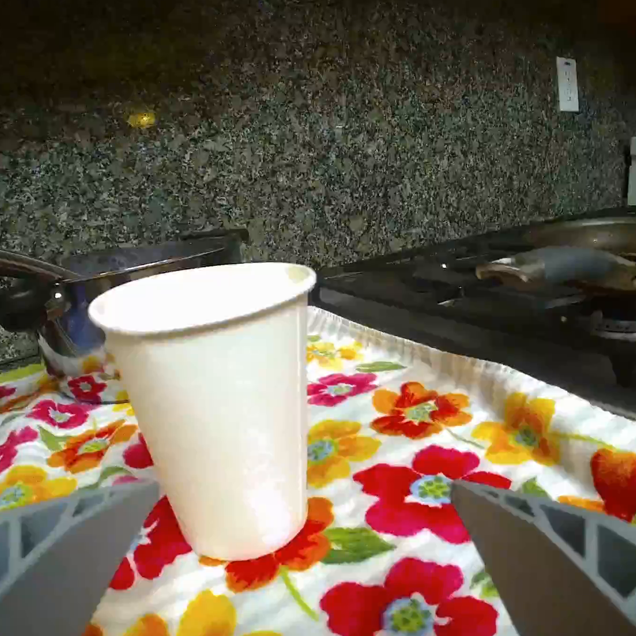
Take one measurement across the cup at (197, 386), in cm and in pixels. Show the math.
Actual size ≈ 12.0 cm
Endpoints: (191, 546), (203, 267)
Size in the image = sqrt((203 - 191)^2 + (546 - 267)^2) = 279 px
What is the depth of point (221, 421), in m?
0.151
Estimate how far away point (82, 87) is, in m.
0.498
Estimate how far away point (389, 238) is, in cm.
75.4
